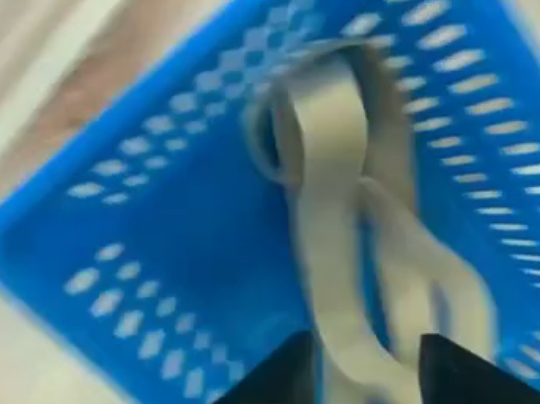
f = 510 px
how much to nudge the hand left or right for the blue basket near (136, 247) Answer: left by 0.06 meters
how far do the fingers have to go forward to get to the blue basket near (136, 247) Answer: approx. 0.05 meters
